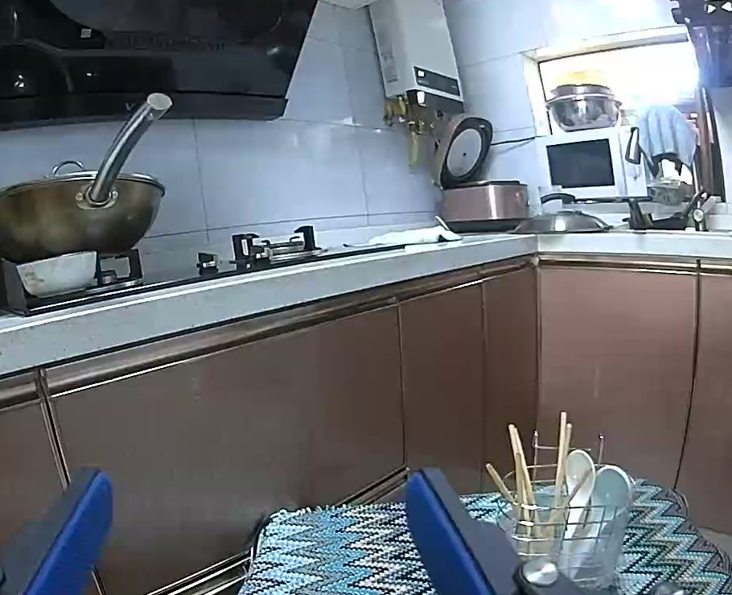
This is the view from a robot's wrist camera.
### What's the depth to the holder near (565, 536)?
a) 43.4 centimetres
b) 92.9 centimetres
c) 20.3 centimetres
a)

### Is the camera more than 100 centimetres away from the point at (237, 311)?
a) Yes
b) No
b)

### The point at (598, 427) or the point at (593, 72), which one's closer?
a) the point at (598, 427)
b) the point at (593, 72)
a)

